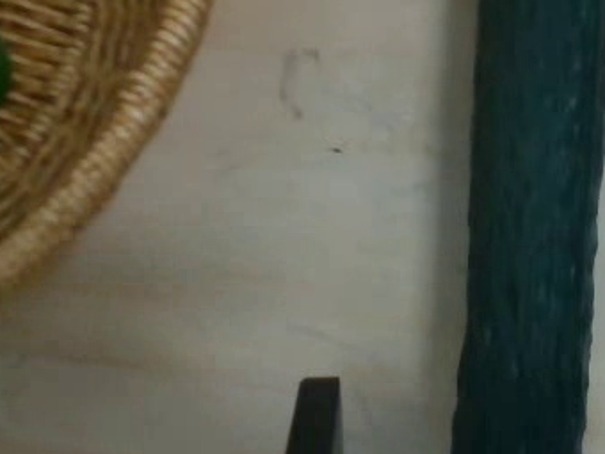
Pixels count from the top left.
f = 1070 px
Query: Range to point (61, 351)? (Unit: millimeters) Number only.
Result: 307
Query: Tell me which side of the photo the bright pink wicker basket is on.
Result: The wicker basket is tan, not pink; it's on the left.
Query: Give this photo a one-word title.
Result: Tabletop
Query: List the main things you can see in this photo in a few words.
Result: wicker basket, long dark green cucumber, pale surface, dark gripper tip
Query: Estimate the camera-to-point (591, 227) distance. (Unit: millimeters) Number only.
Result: 278
